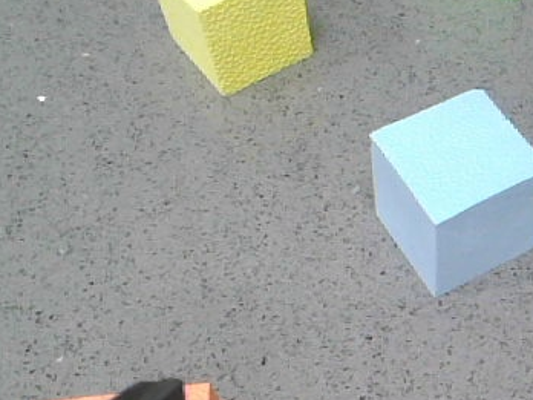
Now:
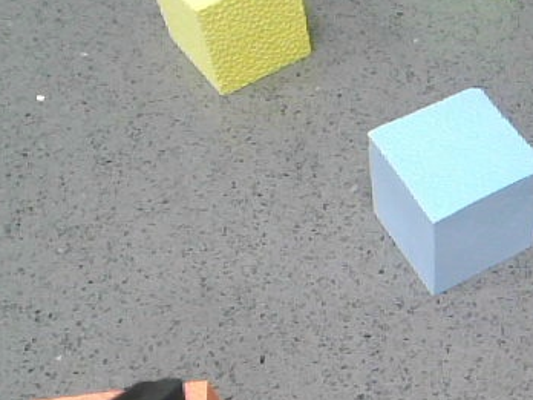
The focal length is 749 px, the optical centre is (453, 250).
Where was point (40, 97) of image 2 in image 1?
[41, 97]
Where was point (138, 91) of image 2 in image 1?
[139, 91]
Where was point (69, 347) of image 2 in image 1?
[70, 348]
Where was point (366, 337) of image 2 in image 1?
[368, 339]
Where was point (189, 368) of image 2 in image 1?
[190, 370]
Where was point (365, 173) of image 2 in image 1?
[366, 175]
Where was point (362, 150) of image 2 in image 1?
[364, 152]
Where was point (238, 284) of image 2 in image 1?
[239, 285]
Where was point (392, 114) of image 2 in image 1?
[394, 115]
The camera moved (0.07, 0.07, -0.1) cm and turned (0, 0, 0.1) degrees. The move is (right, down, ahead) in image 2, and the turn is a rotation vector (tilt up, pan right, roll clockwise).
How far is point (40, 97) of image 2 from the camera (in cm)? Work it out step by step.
Same point in image 1: (41, 97)
Lens distortion: small
With the camera's turn undone = (41, 97) rotated by (0, 0, -0.1) degrees = (41, 98)
Shift in x = 41 − 40 = 1 px, too small to triangulate
Estimated depth ≈ 42.3 cm
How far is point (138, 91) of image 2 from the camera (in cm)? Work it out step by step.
Same point in image 1: (139, 91)
Lens distortion: small
With the camera's turn undone = (139, 91) rotated by (0, 0, -0.1) degrees = (139, 92)
Shift in x = 139 − 138 = 1 px, too small to triangulate
Estimated depth ≈ 42.8 cm
